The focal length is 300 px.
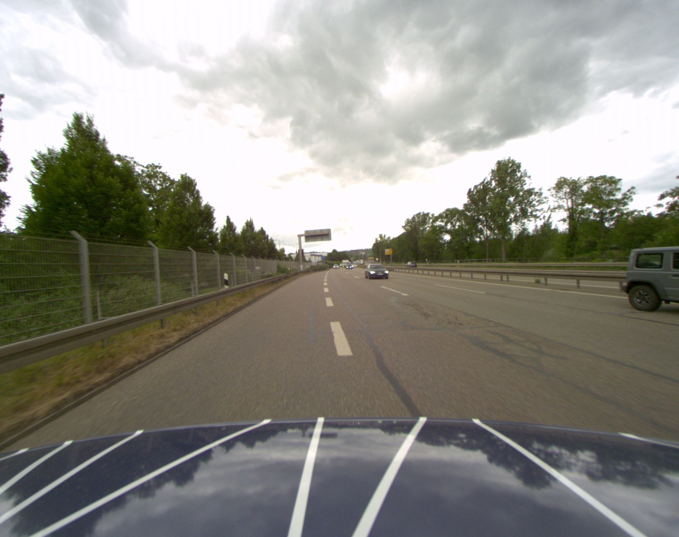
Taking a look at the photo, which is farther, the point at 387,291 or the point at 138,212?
the point at 387,291

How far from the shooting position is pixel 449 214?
8067cm

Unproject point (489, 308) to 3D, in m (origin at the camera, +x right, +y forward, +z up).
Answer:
(4.70, 9.93, -1.27)

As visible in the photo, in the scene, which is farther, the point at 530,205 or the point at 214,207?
the point at 530,205

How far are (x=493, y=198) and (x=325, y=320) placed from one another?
5536cm

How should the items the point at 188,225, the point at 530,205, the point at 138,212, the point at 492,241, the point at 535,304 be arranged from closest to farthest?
the point at 138,212, the point at 535,304, the point at 188,225, the point at 530,205, the point at 492,241

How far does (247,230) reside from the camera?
32606mm

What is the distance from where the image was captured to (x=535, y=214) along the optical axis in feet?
179

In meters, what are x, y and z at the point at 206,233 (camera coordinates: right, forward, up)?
(-7.68, 16.80, 1.97)

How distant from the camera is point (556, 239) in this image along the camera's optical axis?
183 feet

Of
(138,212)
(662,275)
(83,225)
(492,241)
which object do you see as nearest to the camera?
(662,275)

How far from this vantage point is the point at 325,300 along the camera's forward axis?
1335cm

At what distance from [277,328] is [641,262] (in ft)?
35.7

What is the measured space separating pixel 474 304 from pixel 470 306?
0.62 metres

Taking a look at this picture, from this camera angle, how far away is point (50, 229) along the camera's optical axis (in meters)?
8.16

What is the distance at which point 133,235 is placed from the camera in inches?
370

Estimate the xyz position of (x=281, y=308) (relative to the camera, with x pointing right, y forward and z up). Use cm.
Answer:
(-232, 1177, -156)

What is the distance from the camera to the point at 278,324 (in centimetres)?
861

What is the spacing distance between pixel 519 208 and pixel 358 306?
199 feet

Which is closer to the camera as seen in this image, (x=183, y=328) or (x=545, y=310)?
(x=183, y=328)

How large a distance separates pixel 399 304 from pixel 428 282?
1046cm

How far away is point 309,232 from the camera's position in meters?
51.4

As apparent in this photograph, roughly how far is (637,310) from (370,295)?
8721mm
